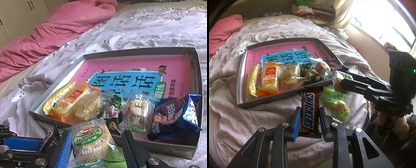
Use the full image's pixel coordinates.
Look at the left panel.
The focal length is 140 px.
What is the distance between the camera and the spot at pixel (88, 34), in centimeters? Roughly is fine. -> The camera is 78 centimeters from the spot at pixel (88, 34).
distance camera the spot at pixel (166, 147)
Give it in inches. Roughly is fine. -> It's 5 inches away.
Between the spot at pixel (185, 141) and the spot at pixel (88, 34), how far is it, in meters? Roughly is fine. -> Roughly 0.76 meters in a straight line.
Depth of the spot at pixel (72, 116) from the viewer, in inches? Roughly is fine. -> 9 inches from the camera.
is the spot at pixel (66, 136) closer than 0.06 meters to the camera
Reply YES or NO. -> NO
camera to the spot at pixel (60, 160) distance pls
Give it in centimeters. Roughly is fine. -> That's 8 centimeters.
